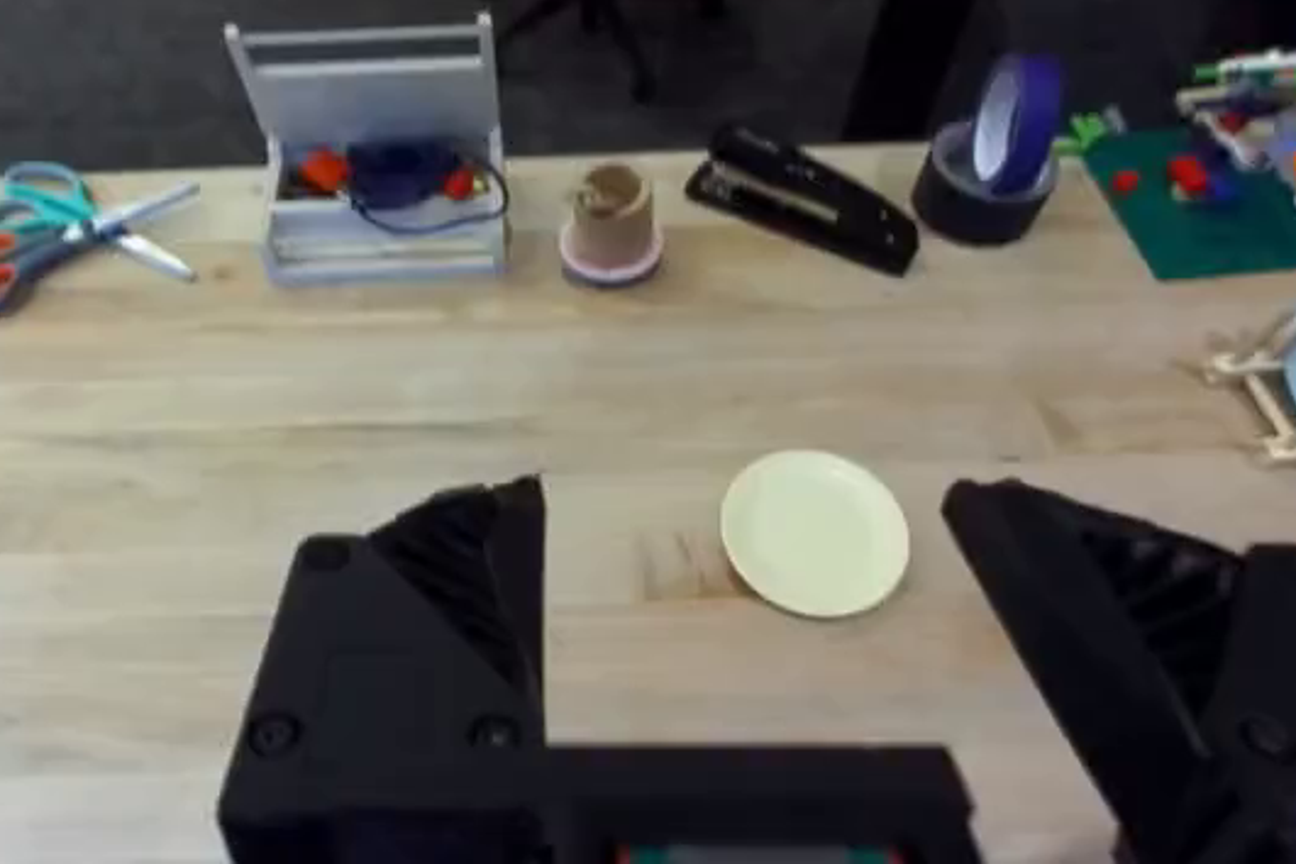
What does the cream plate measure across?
Approximately 4.5 in.

